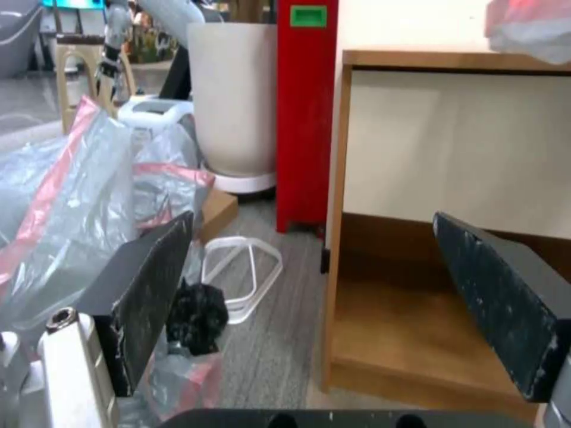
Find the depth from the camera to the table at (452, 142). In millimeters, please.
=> Looks like 361 mm.
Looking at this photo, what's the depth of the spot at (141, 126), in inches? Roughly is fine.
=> The depth is 51 in.
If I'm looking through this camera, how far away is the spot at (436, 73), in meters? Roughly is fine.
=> The depth is 0.34 m.
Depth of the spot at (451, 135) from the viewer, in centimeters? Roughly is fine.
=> The camera is 36 cm from the spot at (451, 135).
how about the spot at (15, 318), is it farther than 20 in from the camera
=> no
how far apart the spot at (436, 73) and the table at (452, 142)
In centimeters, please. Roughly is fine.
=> Roughly 7 cm in a straight line.
